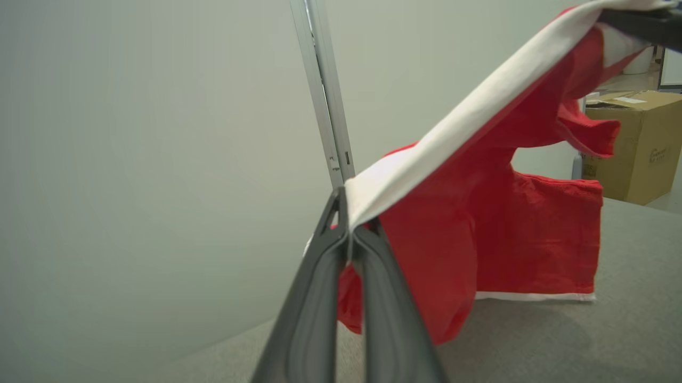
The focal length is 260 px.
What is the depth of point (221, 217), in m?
0.56
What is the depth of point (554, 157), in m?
0.93
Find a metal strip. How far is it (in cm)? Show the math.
Location: (329, 90)
Edges: (311, 94), (340, 88)
Size in the image = sqrt((340 - 311)**2 + (94 - 88)**2) = 30 px
Actual size ~ 7.0 cm
Distance = focal length * actual size / size in the image = 260 * 7.0 / 30 = 60.7 cm
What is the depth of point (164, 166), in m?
0.50
